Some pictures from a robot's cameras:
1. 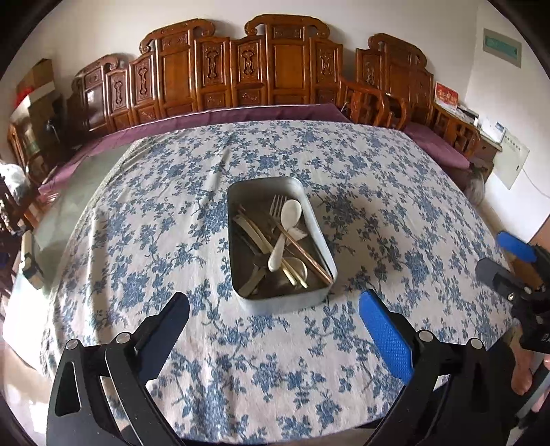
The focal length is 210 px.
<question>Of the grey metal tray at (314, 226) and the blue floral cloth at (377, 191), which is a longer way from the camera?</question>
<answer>blue floral cloth</answer>
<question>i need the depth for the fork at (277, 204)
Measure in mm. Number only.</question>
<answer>363</answer>
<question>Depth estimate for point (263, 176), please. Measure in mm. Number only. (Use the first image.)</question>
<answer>443</answer>
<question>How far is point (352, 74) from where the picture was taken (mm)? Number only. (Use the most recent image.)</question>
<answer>1050</answer>
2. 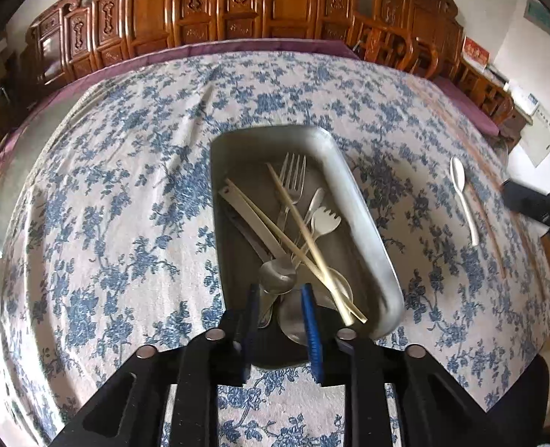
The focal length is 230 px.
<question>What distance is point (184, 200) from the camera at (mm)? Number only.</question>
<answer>235</answer>
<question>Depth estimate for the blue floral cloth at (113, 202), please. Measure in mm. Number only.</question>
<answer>228</answer>
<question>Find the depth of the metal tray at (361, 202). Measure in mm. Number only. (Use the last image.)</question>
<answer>183</answer>
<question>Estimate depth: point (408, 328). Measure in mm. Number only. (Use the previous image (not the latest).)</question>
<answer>74</answer>
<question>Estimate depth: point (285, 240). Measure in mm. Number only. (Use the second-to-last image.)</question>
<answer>304</answer>
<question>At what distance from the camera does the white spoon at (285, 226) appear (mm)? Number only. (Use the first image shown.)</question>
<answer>331</answer>
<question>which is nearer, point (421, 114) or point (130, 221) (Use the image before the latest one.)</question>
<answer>point (130, 221)</answer>
